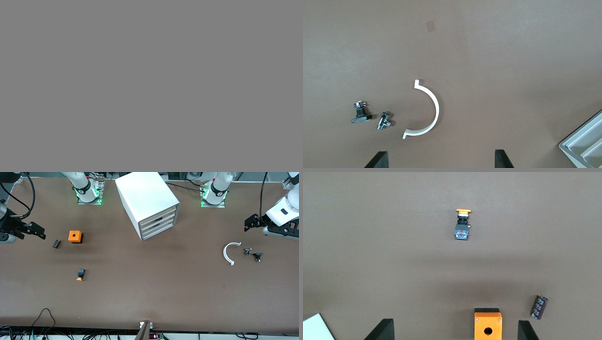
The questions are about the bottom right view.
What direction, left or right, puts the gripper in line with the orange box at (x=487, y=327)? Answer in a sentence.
To bring the tool in line with the orange box at (x=487, y=327), nudge it right.

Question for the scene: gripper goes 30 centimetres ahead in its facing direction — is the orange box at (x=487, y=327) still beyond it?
Yes

